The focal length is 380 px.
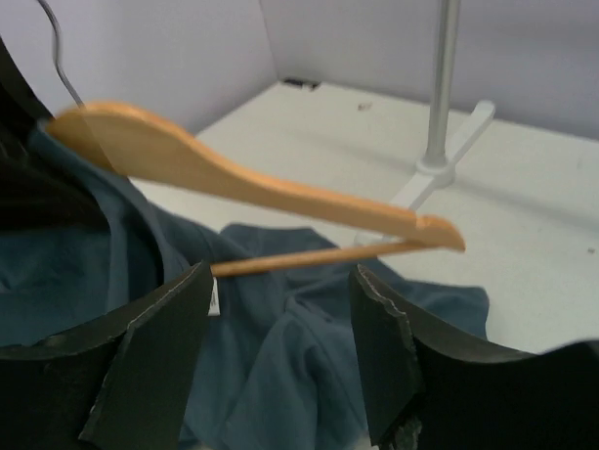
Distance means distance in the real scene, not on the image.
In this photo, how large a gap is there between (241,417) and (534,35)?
626 millimetres

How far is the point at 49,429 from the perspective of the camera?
56 millimetres

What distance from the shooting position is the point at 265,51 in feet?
2.996

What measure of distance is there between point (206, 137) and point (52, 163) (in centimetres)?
62.1

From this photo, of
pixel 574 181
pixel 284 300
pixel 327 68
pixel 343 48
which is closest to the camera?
pixel 284 300

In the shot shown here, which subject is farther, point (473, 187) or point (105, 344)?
point (473, 187)

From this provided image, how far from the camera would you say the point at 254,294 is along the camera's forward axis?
11.88 inches

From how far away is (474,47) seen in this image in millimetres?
621

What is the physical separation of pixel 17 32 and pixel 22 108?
0.516 m

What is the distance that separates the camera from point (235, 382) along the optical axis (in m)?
0.297

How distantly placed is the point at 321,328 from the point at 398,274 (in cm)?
18.2

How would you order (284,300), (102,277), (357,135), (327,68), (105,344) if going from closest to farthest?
(105,344) → (102,277) → (284,300) → (357,135) → (327,68)

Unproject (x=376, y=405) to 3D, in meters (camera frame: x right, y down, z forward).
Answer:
(0.020, 0.047, 0.098)

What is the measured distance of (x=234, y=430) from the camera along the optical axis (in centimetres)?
28.3

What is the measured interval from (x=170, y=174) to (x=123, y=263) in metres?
0.058

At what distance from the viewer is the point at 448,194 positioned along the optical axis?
0.545 m

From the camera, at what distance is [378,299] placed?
105 millimetres

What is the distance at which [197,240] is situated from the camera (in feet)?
0.945

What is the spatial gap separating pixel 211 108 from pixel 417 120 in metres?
0.451

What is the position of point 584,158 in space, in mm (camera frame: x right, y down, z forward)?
(405, -94, 543)

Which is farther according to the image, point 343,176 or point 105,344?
point 343,176

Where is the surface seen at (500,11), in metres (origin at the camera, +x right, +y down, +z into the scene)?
(0.297, -0.314, 0.566)
